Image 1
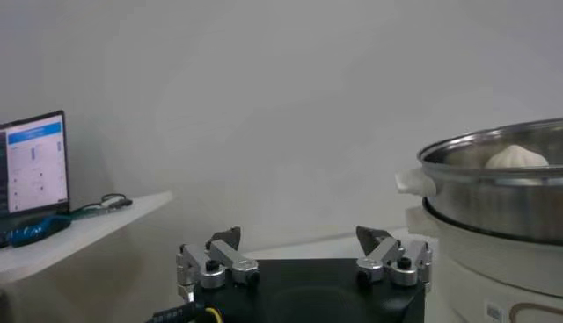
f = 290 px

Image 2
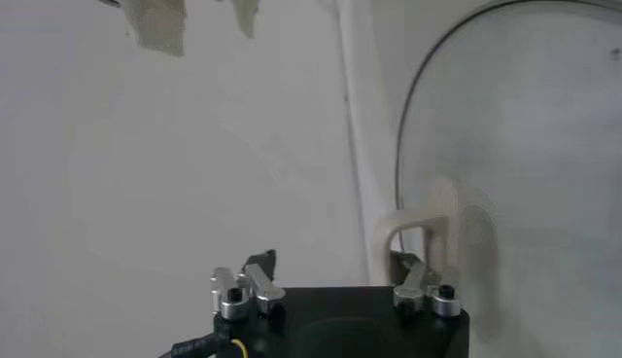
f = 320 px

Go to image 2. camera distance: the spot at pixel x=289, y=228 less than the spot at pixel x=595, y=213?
no
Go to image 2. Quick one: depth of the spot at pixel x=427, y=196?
26.8 cm
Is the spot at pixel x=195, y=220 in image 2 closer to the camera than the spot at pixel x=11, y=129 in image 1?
yes
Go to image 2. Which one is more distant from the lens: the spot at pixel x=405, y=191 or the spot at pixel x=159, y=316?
the spot at pixel x=159, y=316
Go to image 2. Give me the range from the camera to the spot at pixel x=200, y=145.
50.2 cm
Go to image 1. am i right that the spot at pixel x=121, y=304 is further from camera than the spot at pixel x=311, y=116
yes
